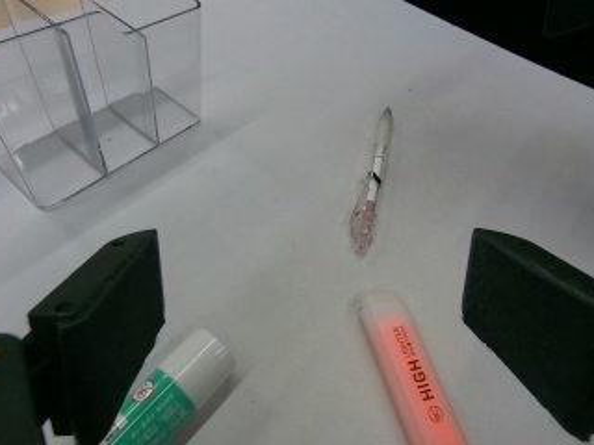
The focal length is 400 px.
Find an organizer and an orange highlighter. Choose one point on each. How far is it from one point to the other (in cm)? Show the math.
Organizer: pixel (69, 73), depth ≈ 19.3 cm
Orange highlighter: pixel (431, 425), depth ≈ 17.9 cm
Gap in the image plane ≈ 23.5 cm
Depth gap = 19.3 - 17.9 = 1.4 cm
Total distance = sqrt(gap in the image plane^2 + depth gap^2) = sqrt(23.5^2 + 1.4^2) = 23.5 cm
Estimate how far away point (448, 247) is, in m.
0.262
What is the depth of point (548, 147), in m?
0.345
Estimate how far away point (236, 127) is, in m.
0.304
